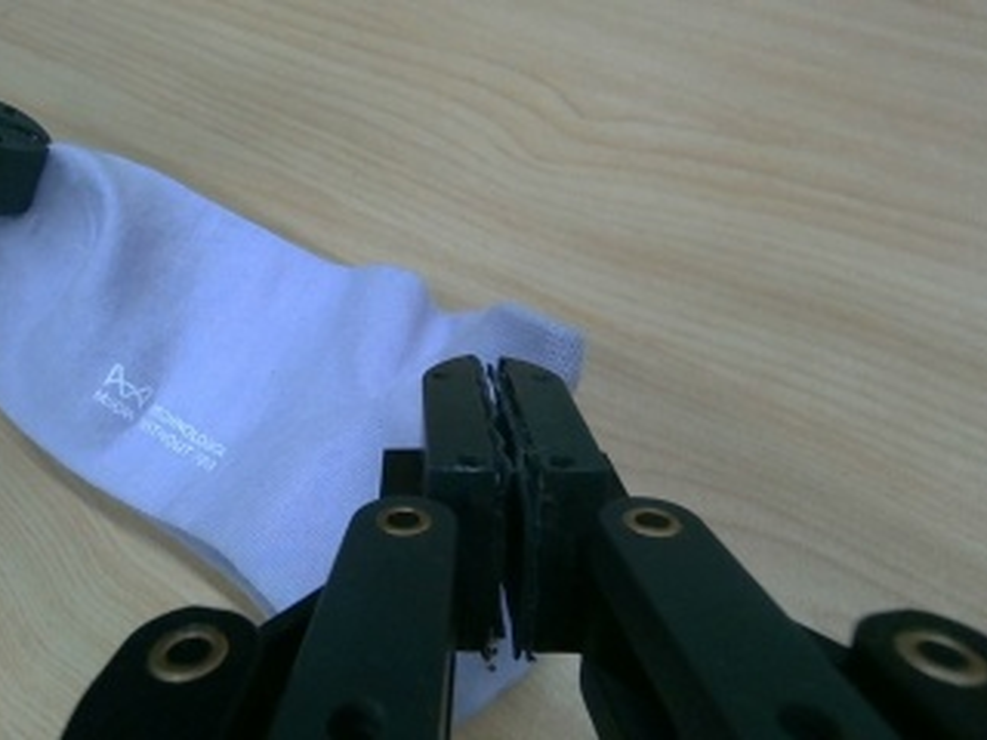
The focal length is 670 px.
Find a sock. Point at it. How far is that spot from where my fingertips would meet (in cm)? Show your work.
Where the fingertips would meet: at (480, 408), depth ≈ 11.2 cm
Sock: at (192, 383), depth ≈ 18.2 cm
Forward = object depth - fingertip depth = 18.2 - 11.2 = 7.0 cm
Right of the fingertips ≈ -7.3 cm
Down from the fingertips ≈ -0.3 cm
Distance = √(forward² + right² + down²) = √(7.0² + (-7.3)² + (-0.3)²) = 10.1 cm
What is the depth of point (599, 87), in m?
0.24
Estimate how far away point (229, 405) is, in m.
0.18
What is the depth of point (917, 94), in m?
0.21
